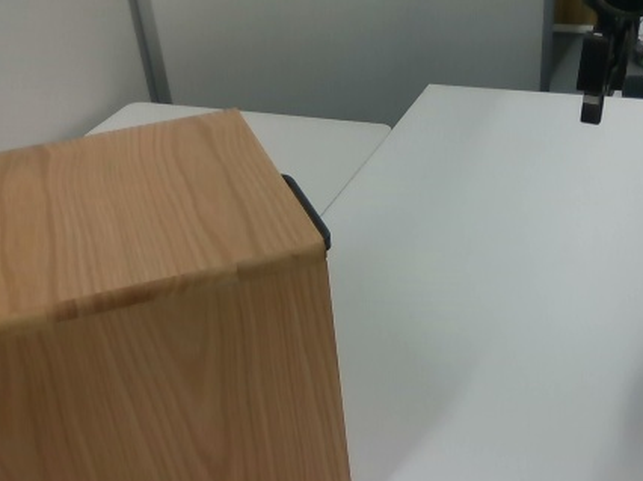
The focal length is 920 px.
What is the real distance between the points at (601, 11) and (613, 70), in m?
0.062
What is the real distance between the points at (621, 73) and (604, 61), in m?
0.129
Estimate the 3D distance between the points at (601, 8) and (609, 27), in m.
0.021
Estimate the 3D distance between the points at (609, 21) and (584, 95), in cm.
8.0
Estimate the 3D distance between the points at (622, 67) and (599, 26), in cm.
11.1
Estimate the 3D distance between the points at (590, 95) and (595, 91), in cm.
2.3
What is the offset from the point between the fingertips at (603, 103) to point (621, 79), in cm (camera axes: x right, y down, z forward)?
2.5, -3.2, 1.9
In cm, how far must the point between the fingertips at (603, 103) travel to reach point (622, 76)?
4.7
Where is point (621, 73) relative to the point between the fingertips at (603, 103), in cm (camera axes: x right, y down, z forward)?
2.4, -3.8, 1.5
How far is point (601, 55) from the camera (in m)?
0.930
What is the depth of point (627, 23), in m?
0.979
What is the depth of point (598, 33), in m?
0.932
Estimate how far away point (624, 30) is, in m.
0.959
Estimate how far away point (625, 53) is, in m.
1.033
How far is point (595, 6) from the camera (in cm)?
94.0
